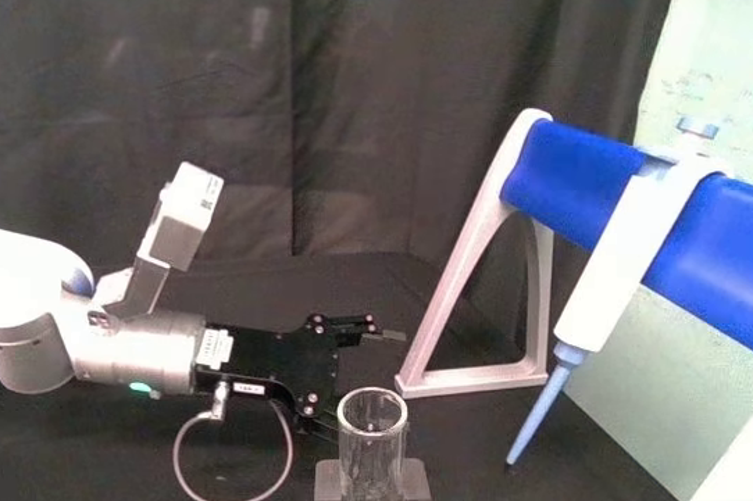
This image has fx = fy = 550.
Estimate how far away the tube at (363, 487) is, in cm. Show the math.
Physical size ≈ 1.5 cm
Edges: (342, 487), (402, 487)
Size in the image = 402 − 342 = 60 px
Distance from the camera = focal length × physical size ÷ size in the image = 550 × 1.5 ÷ 60 = 13.8 cm
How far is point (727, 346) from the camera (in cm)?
68.3
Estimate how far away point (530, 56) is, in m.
0.727
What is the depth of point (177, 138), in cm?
69.9
